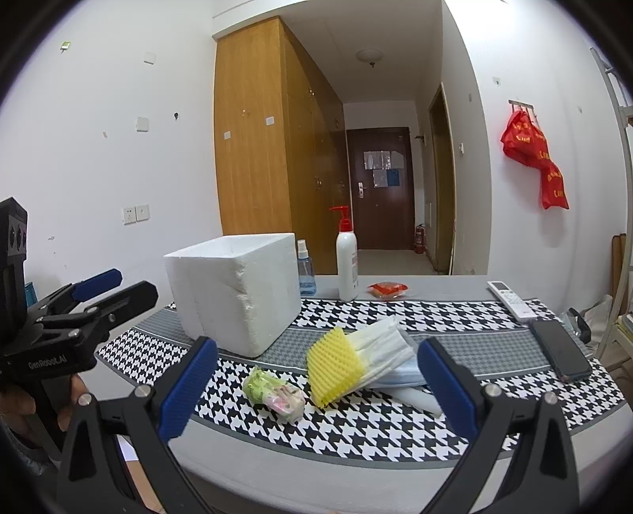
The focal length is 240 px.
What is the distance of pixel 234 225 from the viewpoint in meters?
1.726

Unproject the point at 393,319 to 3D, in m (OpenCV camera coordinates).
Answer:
(0.099, 0.066, 0.301)

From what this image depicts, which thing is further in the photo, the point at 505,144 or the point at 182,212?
the point at 182,212

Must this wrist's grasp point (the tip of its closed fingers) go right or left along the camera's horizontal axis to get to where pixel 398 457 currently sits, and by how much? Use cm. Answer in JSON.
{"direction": "right", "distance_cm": 7.6}

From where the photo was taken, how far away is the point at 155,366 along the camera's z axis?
0.315m

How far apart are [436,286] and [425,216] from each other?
3329mm

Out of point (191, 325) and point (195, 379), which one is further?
point (191, 325)

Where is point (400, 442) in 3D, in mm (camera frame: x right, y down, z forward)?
(84, 173, 185)

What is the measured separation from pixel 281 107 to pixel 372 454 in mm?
1746

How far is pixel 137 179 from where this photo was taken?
98.1cm

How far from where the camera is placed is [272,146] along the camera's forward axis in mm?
1457

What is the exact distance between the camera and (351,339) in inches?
12.19

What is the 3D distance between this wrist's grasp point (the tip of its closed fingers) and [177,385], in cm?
7.9

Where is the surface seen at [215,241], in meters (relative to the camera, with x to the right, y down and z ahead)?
(-0.209, -0.056, 0.470)

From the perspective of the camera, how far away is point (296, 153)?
162.6 cm

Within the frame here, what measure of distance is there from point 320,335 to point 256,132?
1.554 m

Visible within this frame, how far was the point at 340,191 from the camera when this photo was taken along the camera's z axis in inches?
123.52

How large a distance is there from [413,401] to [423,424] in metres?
0.033

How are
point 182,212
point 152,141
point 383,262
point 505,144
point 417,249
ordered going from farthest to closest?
1. point 417,249
2. point 383,262
3. point 182,212
4. point 152,141
5. point 505,144

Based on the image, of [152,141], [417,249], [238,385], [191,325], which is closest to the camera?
[238,385]

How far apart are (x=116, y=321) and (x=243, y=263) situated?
0.210m

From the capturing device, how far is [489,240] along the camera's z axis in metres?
1.164

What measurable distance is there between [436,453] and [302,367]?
213mm

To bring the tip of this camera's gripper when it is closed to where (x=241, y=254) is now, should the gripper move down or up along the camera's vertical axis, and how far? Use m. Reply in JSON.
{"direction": "up", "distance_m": 0.056}

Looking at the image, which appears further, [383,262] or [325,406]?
[383,262]

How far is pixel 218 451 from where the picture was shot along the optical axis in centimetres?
18.3

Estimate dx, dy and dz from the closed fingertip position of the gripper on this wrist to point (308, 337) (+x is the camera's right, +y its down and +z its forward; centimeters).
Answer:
(-1.5, 7.9, 27.0)
